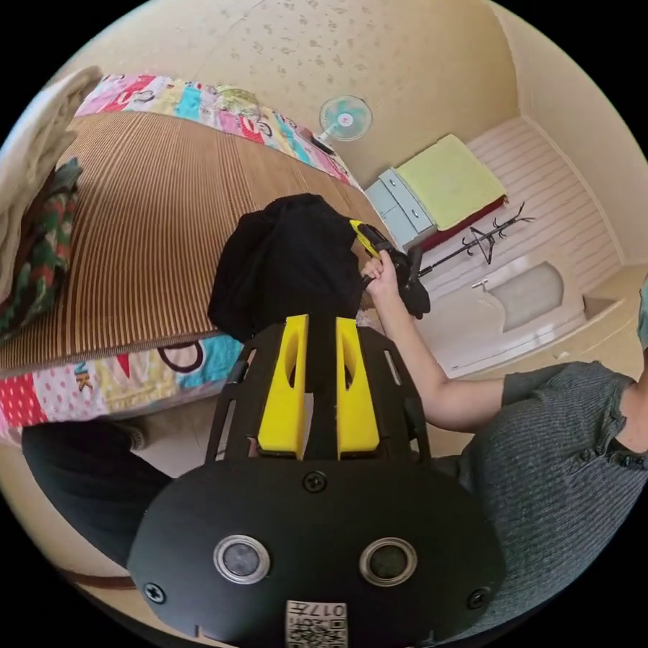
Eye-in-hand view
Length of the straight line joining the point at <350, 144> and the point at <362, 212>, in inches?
approximately 50.0 inches
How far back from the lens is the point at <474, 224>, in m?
approximately 1.835 metres
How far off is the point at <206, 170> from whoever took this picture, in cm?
approximately 44.2 centimetres
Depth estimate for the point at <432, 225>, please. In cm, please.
approximately 183.9 centimetres
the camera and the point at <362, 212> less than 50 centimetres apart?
no
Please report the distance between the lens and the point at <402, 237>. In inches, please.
approximately 82.0 inches
